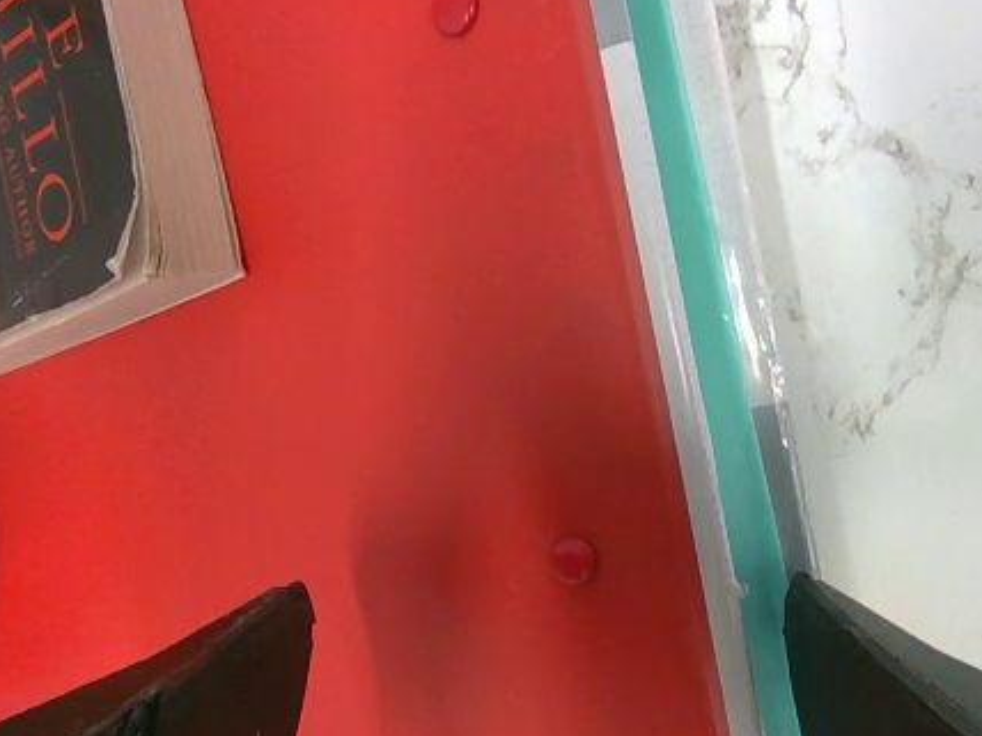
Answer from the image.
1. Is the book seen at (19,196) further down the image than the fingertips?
No
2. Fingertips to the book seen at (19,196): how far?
Approx. 12.6 centimetres
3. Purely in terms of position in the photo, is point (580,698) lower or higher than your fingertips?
Lower
